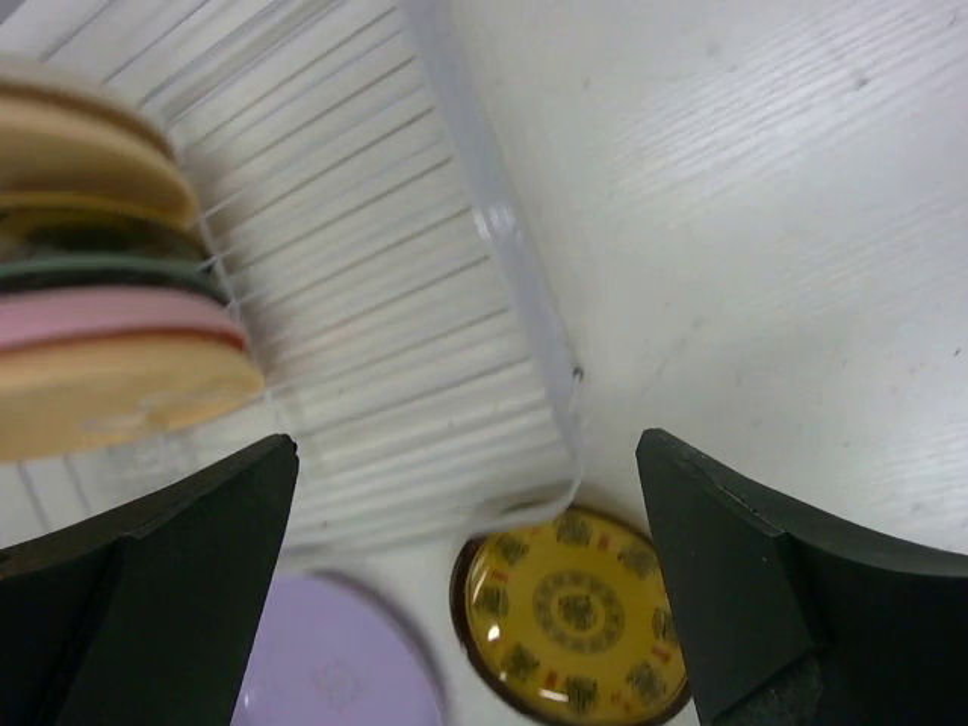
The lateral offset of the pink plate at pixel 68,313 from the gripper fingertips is 17.6 cm left.
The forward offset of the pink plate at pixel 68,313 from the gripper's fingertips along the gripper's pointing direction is 10.3 cm.
